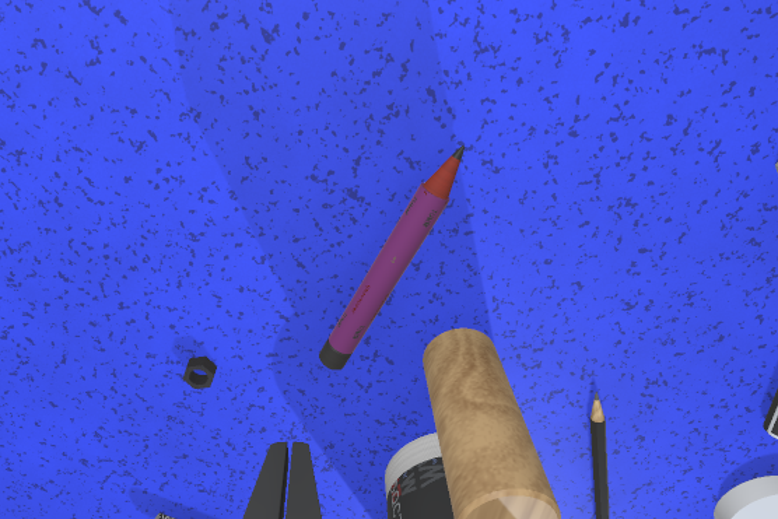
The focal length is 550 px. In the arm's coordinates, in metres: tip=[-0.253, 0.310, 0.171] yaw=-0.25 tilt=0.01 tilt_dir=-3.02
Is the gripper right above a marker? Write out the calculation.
Marker: pixel (391, 263)
Spot straight below the gripper: (314, 218)
Error right in the picture ≈ 0.030 m
Error up in the picture ≈ -0.014 m
Picture right, in the arm's axes = (cos(yaw), sin(yaw)) = (cos(-0.25), sin(-0.25)) = (0.969, -0.247)
Picture up, in the arm's axes = (-sin(yaw), cos(yaw)) = (0.247, 0.969)
Move = error right · picture right + error up · picture up = 0.030 · (0.969, -0.247) + (-0.014) · (0.247, 0.969) = (0.026, -0.021) m
Goal = tip + move = (-0.253, 0.310) + (0.026, -0.021) = (-0.227, 0.289) m
Distance to move = √(0.026² + (-0.021)²) = 0.033 m
Lined up (within 0.02 m)? 0.033 ≥ 0.02, so no
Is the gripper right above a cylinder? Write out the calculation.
Cylinder: pixel (487, 448)
Spot straight below the gripper: (314, 218)
Error right in the picture ≈ 0.059 m
Error up in the picture ≈ -0.052 m
Picture right, in the arm's axes = (cos(yaw), sin(yaw)) = (cos(-0.25), sin(-0.25)) = (0.969, -0.247)
Picture up, in the arm's axes = (-sin(yaw), cos(yaw)) = (0.247, 0.969)
Move = error right · picture right + error up · picture up = 0.059 · (0.969, -0.247) + (-0.052) · (0.247, 0.969) = (0.044, -0.065) m
Goal = tip + move = (-0.253, 0.310) + (0.044, -0.065) = (-0.209, 0.245) m
Distance to move = √(0.044² + (-0.065)²) = 0.078 m
Lined up (within 0.02 m)? 0.078 ≥ 0.02, so no
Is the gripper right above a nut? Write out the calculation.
Nut: pixel (196, 378)
Spot straight below the gripper: (314, 218)
Error right in the picture ≈ -0.055 m
Error up in the picture ≈ -0.078 m
Picture right, in the arm's axes = (cos(yaw), sin(yaw)) = (cos(-0.25), sin(-0.25)) = (0.969, -0.247)
Picture up, in the arm's axes = (-sin(yaw), cos(yaw)) = (0.247, 0.969)
Move = error right · picture right + error up · picture up = -0.055 · (0.969, -0.247) + (-0.078) · (0.247, 0.969) = (-0.073, -0.062) m
Goal = tip + move = (-0.253, 0.310) + (-0.073, -0.062) = (-0.326, 0.248) m
Distance to move = √((-0.073)² + (-0.062)²) = 0.096 m
Lined up (within 0.02 m)? 0.096 ≥ 0.02, so no
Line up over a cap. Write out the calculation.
Cap: pixel (754, 514)
Spot straight below the gripper: (314, 218)
Error right in the picture ≈ 0.224 m
Error up in the picture ≈ -0.163 m
Picture right, in the arm's axes = (cos(yaw), sin(yaw)) = (cos(-0.25), sin(-0.25)) = (0.969, -0.247)
Picture up, in the arm's axes = (-sin(yaw), cos(yaw)) = (0.247, 0.969)
Move = error right · picture right + error up · picture up = 0.224 · (0.969, -0.247) + (-0.163) · (0.247, 0.969) = (0.177, -0.213) m
Goal = tip + move = (-0.253, 0.310) + (0.177, -0.213) = (-0.076, 0.097) m
Distance to move = √(0.177² + (-0.213)²) = 0.277 m
Already lined up (within 0.02 m)? 0.277 ≥ 0.02, so no
